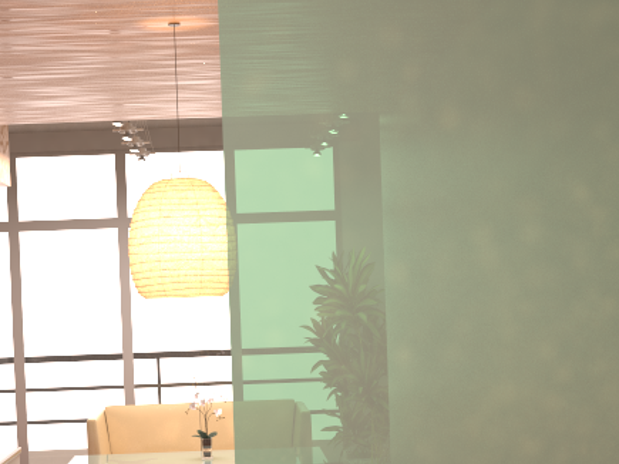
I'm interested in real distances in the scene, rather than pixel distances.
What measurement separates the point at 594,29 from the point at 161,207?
268cm

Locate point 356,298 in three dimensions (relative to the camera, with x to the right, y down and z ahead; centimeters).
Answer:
(8, 11, 208)

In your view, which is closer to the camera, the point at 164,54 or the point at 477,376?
the point at 477,376

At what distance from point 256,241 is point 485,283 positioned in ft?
1.26

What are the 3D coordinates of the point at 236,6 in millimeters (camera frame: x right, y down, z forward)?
(-120, -367, 2084)

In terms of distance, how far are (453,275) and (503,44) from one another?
1.27 feet

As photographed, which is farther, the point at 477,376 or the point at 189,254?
the point at 189,254

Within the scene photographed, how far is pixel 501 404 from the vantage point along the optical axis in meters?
2.08

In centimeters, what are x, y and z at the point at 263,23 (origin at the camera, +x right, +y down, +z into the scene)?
(-8, -34, 209)

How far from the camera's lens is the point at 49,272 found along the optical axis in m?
11.6

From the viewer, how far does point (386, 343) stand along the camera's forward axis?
6.81 ft

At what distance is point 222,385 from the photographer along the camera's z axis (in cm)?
1171

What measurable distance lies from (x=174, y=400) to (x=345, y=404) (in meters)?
9.78

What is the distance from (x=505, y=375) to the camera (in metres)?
2.09

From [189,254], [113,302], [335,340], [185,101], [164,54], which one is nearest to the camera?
[335,340]

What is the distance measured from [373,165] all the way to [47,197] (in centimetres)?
993

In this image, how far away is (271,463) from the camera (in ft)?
6.74

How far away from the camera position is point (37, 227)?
1166 centimetres

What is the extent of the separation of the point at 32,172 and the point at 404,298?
32.8ft

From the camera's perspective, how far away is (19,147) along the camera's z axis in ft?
38.2

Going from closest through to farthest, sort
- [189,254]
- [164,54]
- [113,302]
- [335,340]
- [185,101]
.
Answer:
[335,340] < [189,254] < [164,54] < [185,101] < [113,302]

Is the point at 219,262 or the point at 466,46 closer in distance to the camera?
the point at 466,46

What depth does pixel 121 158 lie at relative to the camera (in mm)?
11733
